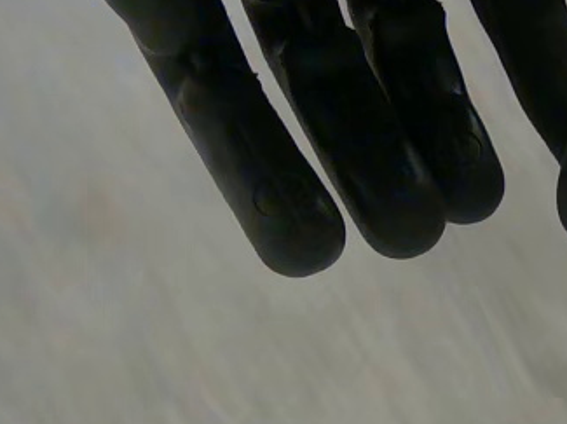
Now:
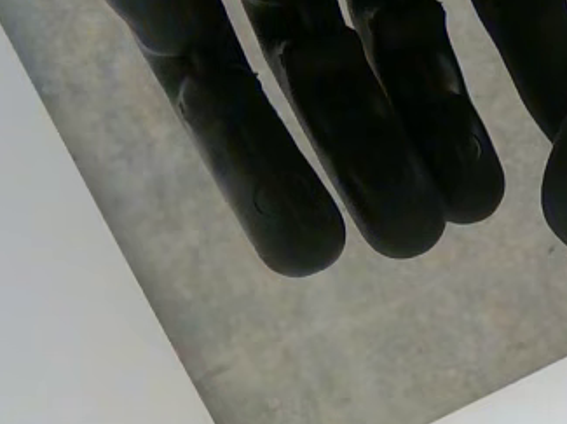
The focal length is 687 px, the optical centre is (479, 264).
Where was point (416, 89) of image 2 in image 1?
moved
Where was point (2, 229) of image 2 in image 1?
out of view
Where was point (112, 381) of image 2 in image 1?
out of view
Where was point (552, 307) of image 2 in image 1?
out of view
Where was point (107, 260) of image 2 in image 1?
out of view
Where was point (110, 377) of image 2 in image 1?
out of view
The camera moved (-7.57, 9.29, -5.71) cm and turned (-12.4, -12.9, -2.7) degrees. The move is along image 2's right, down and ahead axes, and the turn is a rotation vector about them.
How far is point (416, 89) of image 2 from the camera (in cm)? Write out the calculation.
In image 1: it moved, so can't triangulate
Estimated depth ~ 13.5 cm
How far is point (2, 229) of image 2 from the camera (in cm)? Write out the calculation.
In image 1: out of view, so can't triangulate
Estimated depth ~ 48.1 cm
